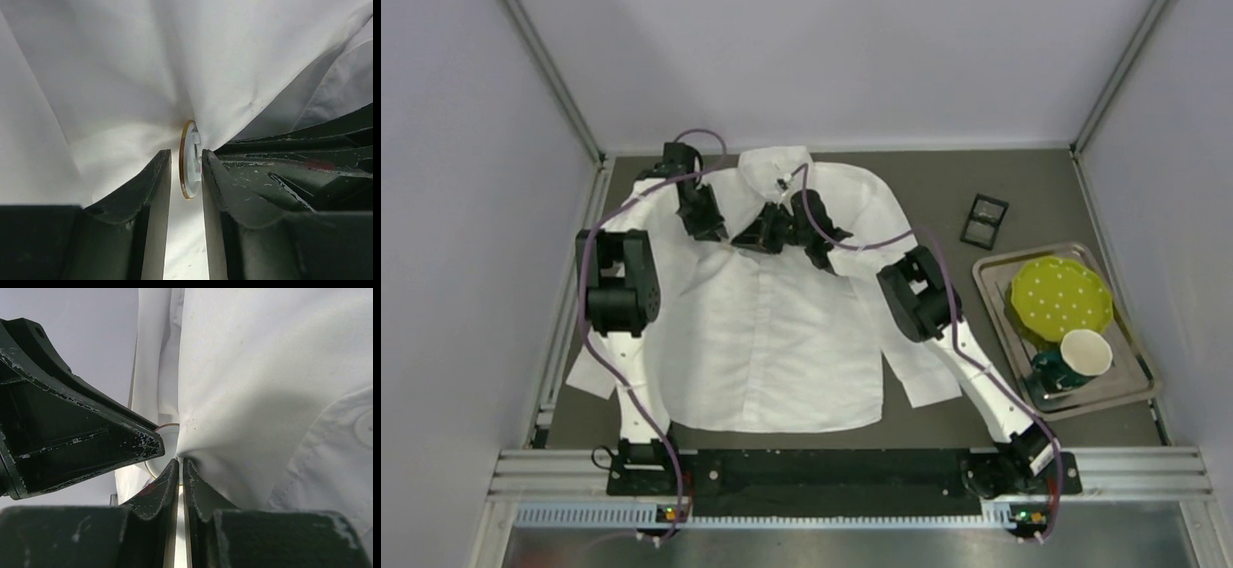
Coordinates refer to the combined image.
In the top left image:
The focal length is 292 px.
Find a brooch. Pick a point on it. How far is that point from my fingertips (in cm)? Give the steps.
Where the fingertips would meet: pixel (185, 157), depth ≈ 14.9 cm
Brooch: pixel (188, 169), depth ≈ 15.5 cm
Forward = object depth - fingertip depth = 15.5 - 14.9 = 0.6 cm
Right of the fingertips ≈ 0.2 cm
Down from the fingertips ≈ 0.7 cm
Total distance = sqrt(forward^2 + right^2 + down^2) = sqrt(0.6^2 + 0.2^2 + 0.7^2) = 0.9 cm
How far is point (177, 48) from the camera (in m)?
0.140
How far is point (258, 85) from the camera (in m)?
0.156
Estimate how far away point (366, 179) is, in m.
0.152
